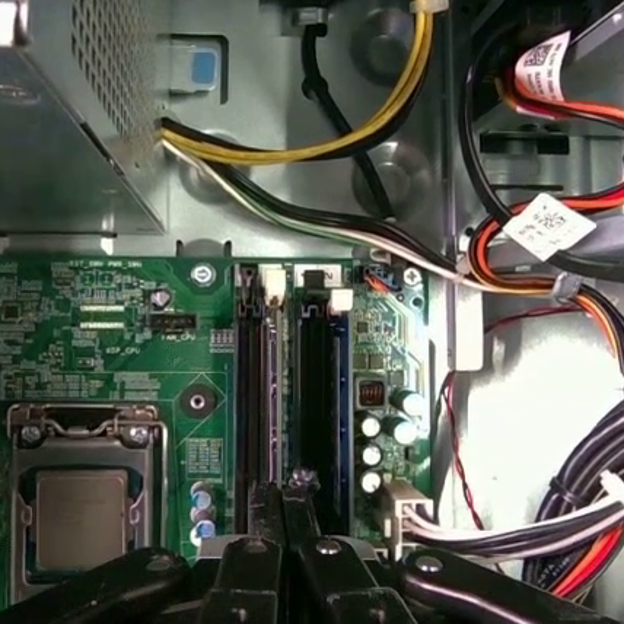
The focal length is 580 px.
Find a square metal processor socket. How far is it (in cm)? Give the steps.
Pixel: (79, 511)
Edges: (35, 521), (126, 521)
Apparent span = 126 − 35 = 91 px
Real span ≈ 2.9 cm
Distance from the camera = focal length × real span / apparent span = 580 × 2.9 / 91 = 18.5 cm
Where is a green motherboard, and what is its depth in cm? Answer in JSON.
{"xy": [2, 423], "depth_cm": 19.4}
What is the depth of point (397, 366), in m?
0.200
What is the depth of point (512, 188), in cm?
21.0
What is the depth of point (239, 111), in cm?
21.4
